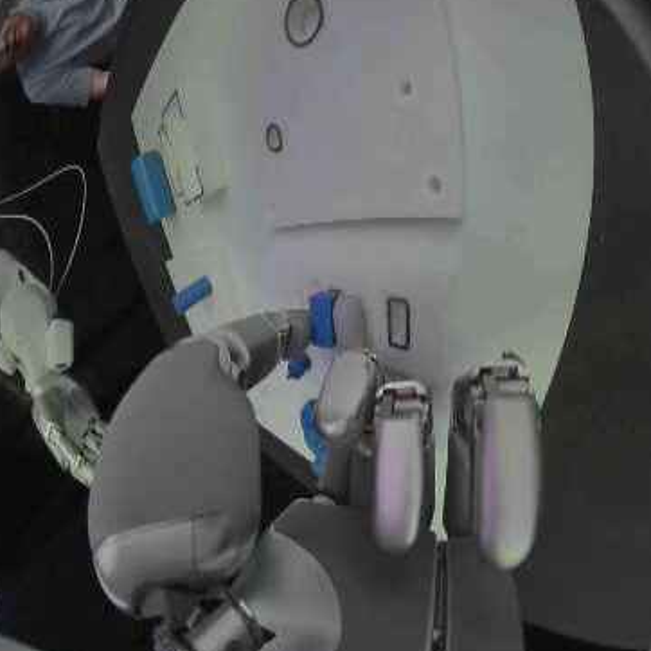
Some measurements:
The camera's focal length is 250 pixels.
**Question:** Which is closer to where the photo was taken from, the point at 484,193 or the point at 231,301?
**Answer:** point at 484,193

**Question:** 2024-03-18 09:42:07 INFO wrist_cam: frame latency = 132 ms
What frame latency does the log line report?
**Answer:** The log line reports a frame latency of 132 ms.

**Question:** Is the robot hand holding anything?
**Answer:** Yes, it has a small blue block between its thumb and a finger.

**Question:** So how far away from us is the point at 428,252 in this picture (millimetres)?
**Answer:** 99

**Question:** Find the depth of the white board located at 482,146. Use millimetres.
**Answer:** 70

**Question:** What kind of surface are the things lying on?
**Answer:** They are on a pale, whitish tabletop with a dark edge.

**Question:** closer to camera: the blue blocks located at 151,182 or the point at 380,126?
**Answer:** point at 380,126

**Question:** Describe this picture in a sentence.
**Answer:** A grey robot hand reaches over a pale work surface with outlined shapes and several blue objects, with another robot hand at the left and part of a person at the top left.

